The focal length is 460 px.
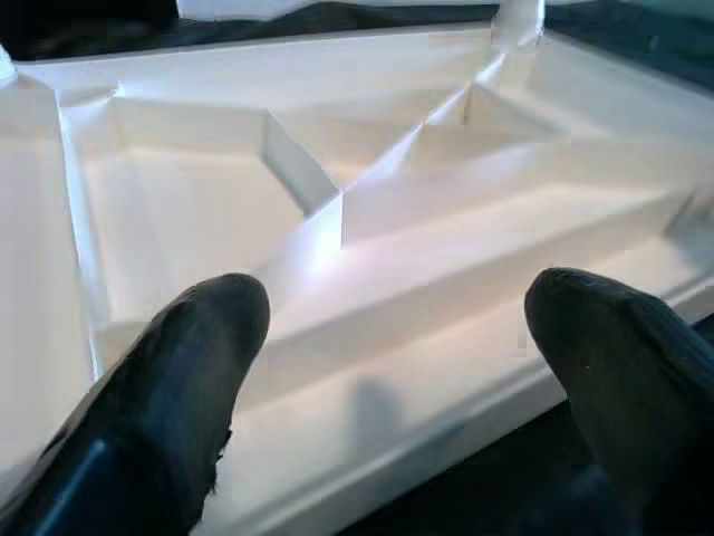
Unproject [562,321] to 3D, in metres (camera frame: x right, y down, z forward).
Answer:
(0.040, 0.011, 0.089)

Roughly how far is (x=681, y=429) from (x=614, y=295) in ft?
0.08

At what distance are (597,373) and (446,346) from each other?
11.5 cm

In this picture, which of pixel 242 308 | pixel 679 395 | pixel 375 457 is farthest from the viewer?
pixel 375 457

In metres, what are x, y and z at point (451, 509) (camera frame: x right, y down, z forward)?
(0.032, 0.087, 0.162)

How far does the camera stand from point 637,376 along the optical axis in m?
0.07

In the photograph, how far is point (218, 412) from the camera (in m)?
0.08

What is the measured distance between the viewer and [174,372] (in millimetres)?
64

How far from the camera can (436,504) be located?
0.16m

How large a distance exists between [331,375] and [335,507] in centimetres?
4.9

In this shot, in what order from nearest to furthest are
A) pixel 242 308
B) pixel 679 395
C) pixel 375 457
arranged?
pixel 679 395 < pixel 242 308 < pixel 375 457

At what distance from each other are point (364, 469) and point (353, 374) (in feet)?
0.13

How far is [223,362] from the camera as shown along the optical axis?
78mm

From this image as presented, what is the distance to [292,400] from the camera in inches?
6.89

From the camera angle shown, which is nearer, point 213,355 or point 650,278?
point 213,355

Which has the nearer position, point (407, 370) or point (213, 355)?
point (213, 355)

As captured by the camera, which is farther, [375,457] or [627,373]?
[375,457]

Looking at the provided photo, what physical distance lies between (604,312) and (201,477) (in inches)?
2.84

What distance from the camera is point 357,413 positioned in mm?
173

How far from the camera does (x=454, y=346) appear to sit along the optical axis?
19.4 centimetres

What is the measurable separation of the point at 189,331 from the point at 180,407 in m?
0.01

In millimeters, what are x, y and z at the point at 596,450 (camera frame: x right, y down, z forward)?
(41, 32, 79)

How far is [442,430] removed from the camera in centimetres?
17.1
